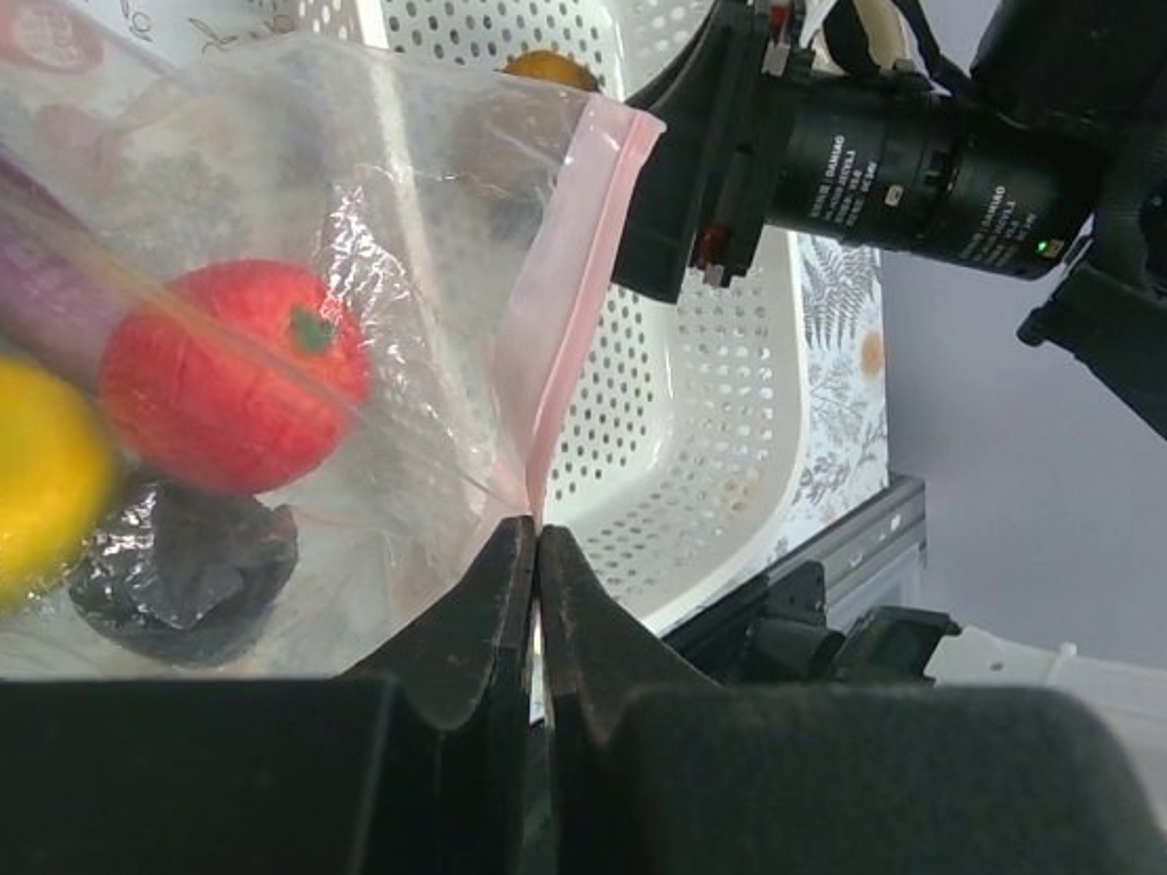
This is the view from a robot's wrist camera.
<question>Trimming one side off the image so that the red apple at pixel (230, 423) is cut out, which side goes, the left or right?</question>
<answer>left</answer>
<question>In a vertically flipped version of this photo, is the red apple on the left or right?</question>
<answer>left</answer>
